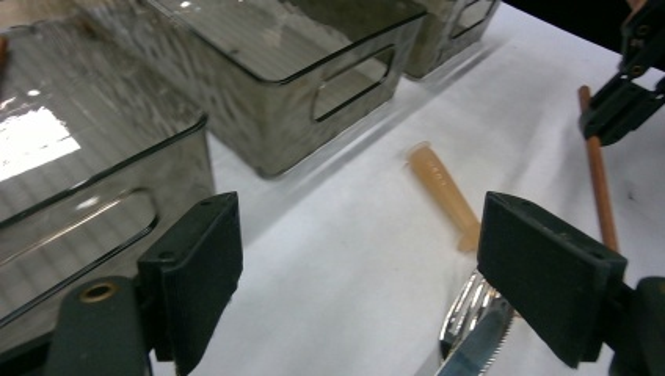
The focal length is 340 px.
1. In terms of distance from the camera, does the spot at pixel (201, 43) exceed the spot at pixel (441, 204)? Reply YES or NO.
NO.
2. The spot at pixel (218, 353) or the spot at pixel (502, 212): which one is farther away from the camera?
The spot at pixel (218, 353).
3. Based on this photo, what's the distance between the spot at pixel (19, 43) and the spot at pixel (168, 151)? In mm, please.
Around 244 mm.
